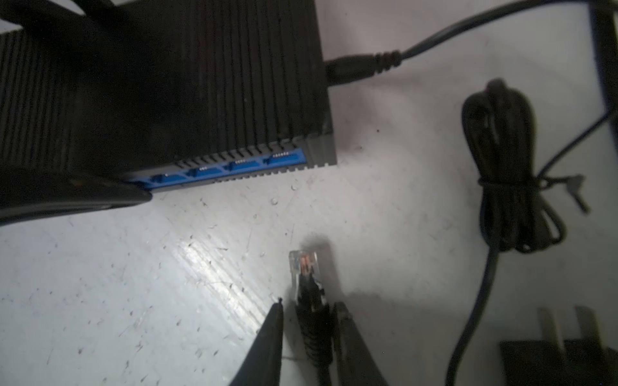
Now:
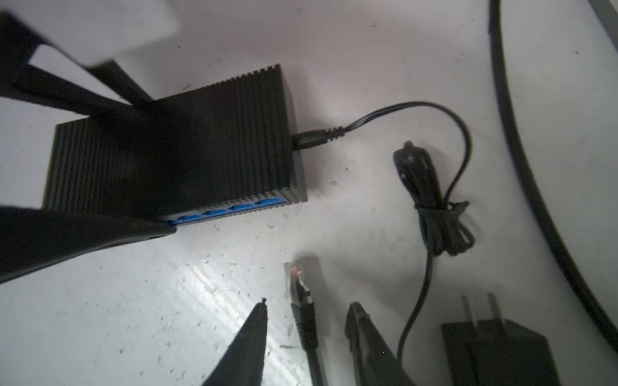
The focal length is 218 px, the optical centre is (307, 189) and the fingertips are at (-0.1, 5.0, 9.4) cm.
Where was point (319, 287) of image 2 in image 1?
[333, 285]
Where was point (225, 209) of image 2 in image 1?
[219, 169]
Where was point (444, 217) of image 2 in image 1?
[530, 198]
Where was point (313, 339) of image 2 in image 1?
[327, 353]
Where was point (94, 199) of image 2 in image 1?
[26, 146]
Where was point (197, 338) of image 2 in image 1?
[176, 340]
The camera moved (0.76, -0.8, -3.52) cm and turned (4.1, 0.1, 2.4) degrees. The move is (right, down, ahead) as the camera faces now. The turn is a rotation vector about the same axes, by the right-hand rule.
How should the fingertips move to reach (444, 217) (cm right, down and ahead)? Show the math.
In image 1: (530, 198)
Lens distortion: small
With the camera's turn undone = (530, 198) rotated by (-4.1, -0.1, -2.4) degrees = (531, 204)
Shift in x = 531 - 444 = 87 px
Pixels from centre = 531 - 307 = 224 px
Depth = (focal length * move right - pixels from centre * move ahead) / shift = (218 * 0.76 - 224 * (-3.52)) / 87 = (165.68 - (-788.48)) / 87 = 954.16 / 87 = 11.0 cm
Right of the camera = (x - centre x) * depth / focal length = (444 - 307) * 11.0 / 218 = 6.9 cm
Down from the camera = (y - centre y) * depth / focal length = (217 - 189) * 11.0 / 218 = 1.4 cm
Offset = (right, down, depth) - fingertips = (6.9, 1.4, 11.0) - (-0.1, 5.0, 9.4) = (7.0, -3.6, 1.6) cm
Between the fingers? no
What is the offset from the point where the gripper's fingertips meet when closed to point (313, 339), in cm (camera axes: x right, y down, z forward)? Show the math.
In image 1: (327, 353)
Lens distortion: small
With the camera's turn undone = (327, 353) rotated by (-4.1, -0.1, -2.4) degrees = (335, 378)
Shift in y = 378 - 339 = 39 px
Pixels from centre = 378 - 189 = 189 px
Depth = (focal length * move down - pixels from centre * move ahead) / shift = (218 * (-0.8) - 189 * (-3.52)) / 39 = (-174.4 - (-665.28)) / 39 = 490.88 / 39 = 12.6 cm
Right of the camera ≈ 0.4 cm
Down from the camera ≈ 8.2 cm
Offset = (right, down, depth) - fingertips = (0.4, 8.2, 12.6) - (-0.1, 5.0, 9.4) = (0.5, 3.2, 3.2) cm
Between the fingers? no
